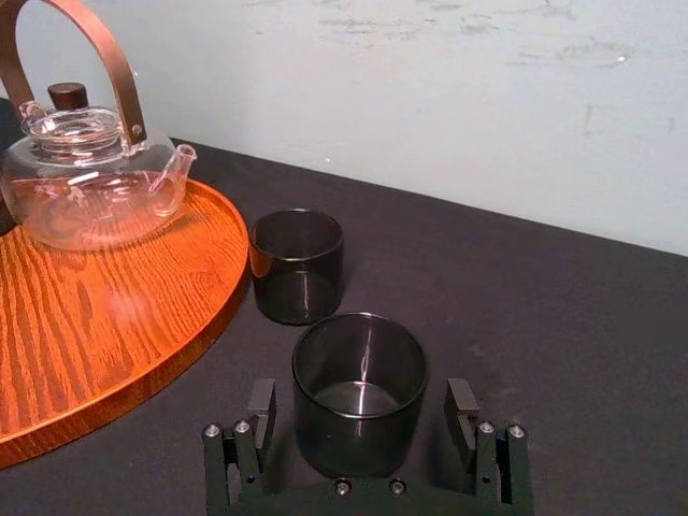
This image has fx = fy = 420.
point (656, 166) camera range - 375 millimeters
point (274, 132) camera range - 524 millimeters
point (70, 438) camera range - 225 millimeters
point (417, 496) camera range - 121 millimeters
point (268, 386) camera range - 170 millimeters
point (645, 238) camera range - 410 millimeters
